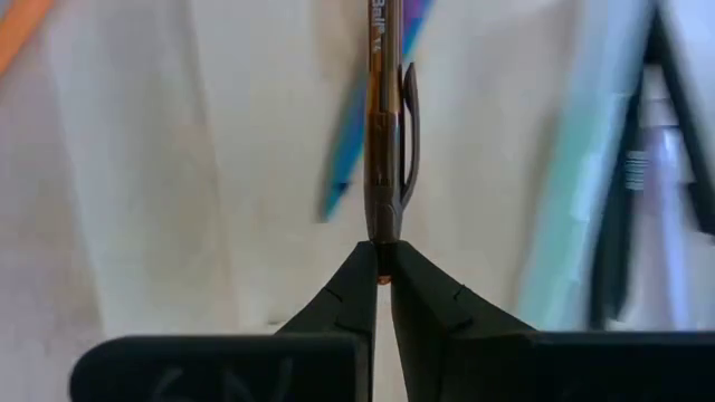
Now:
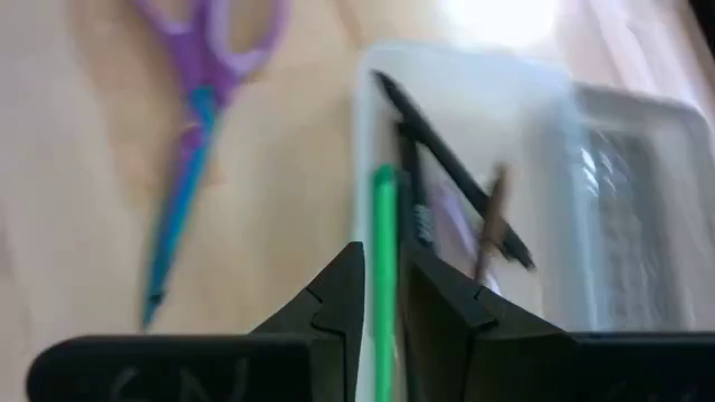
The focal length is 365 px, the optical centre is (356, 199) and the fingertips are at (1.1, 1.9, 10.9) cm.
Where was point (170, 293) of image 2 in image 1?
[354, 184]
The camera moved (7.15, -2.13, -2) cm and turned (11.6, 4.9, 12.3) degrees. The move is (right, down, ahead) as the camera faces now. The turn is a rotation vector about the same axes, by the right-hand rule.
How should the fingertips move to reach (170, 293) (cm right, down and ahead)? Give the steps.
In image 1: (354, 184)
Lens distortion: small
Without the rotation = (354, 184) rotated by (-11.6, -4.9, -12.3) degrees = (327, 262)
Parallax in x = 327 - 170 = 157 px
Pixels from centre = 327 - 356 = -29 px
Depth = (focal length * move right - pixels from centre * move ahead) / parallax = (365 * 7.15 - (-29) * (-2)) / 157 = (2609.75 - 58) / 157 = 2551.75 / 157 = 16.3 cm
Right of the camera = (x - centre x) * depth / focal length = (170 - 356) * 16.3 / 365 = -8.3 cm
Down from the camera = (y - centre y) * depth / focal length = (293 - 199) * 16.3 / 365 = 4.2 cm
Offset = (right, down, depth) - fingertips = (-8.3, 4.2, 16.3) - (1.1, 1.9, 10.9) = (-9.4, 2.3, 5.4) cm
Between the fingers? no
